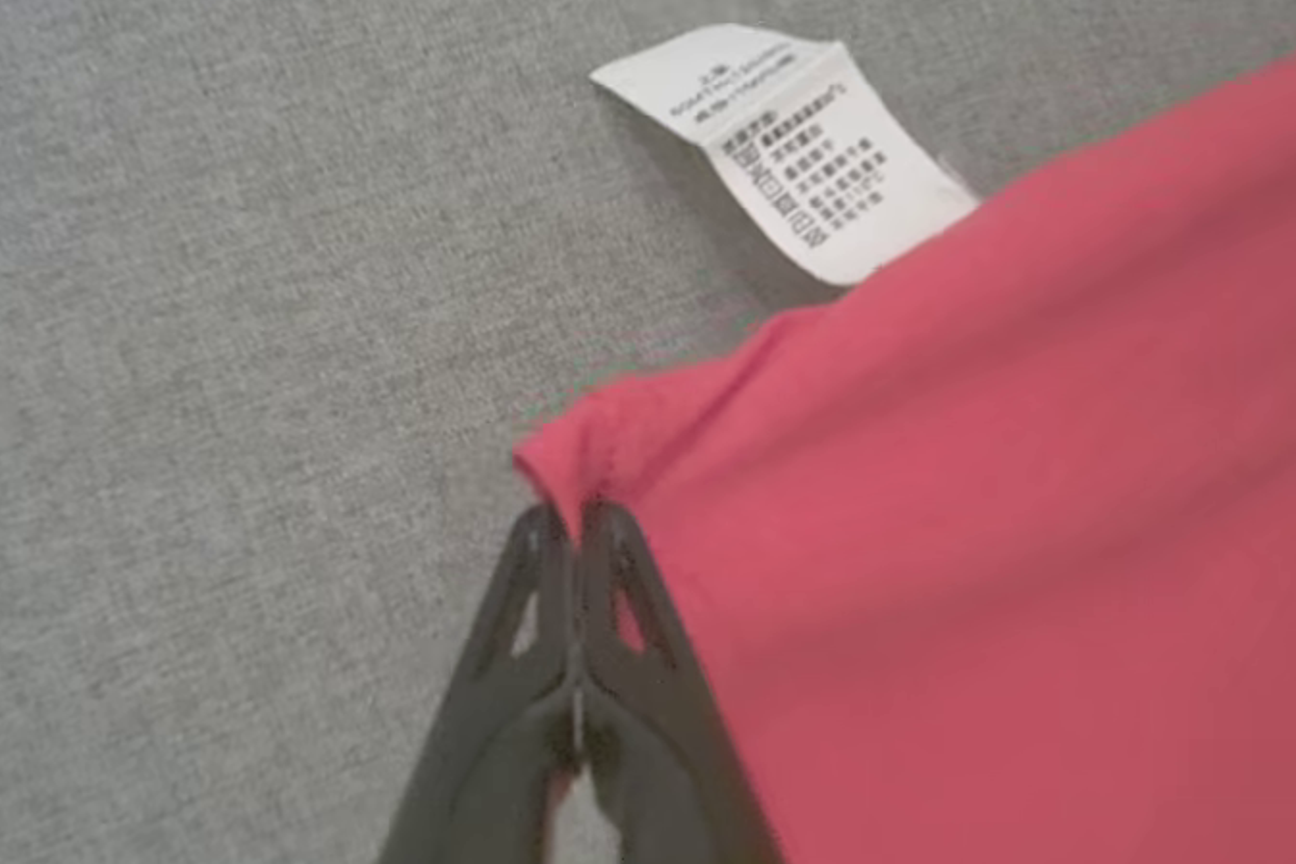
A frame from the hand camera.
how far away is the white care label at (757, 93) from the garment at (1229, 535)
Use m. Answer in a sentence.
The vector from the garment at (1229, 535) to the white care label at (757, 93) has a length of 0.11 m.

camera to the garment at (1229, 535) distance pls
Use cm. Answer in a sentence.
The range from the camera to the garment at (1229, 535) is 16 cm.

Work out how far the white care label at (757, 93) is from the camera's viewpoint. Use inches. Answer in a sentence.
Measured from the camera, the white care label at (757, 93) is 6 in away.

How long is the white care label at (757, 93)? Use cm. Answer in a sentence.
The physical length of the white care label at (757, 93) comes to roughly 5 cm.

